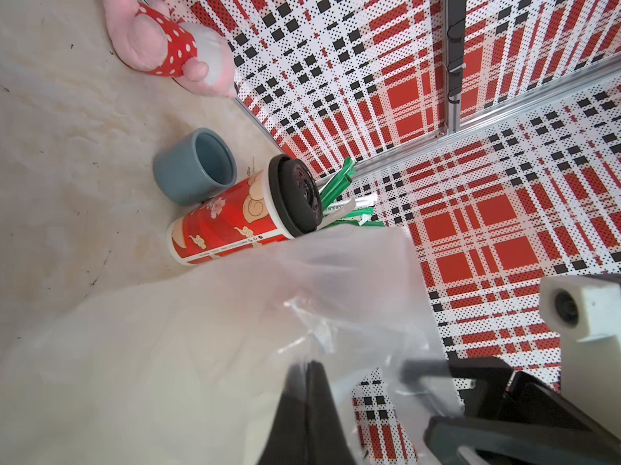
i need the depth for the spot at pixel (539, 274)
About 626mm.

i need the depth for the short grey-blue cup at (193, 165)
About 295mm.

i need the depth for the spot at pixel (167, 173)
About 311mm.

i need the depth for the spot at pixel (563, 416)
About 157mm.

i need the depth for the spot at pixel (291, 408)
About 72mm.

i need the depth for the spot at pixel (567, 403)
About 165mm.

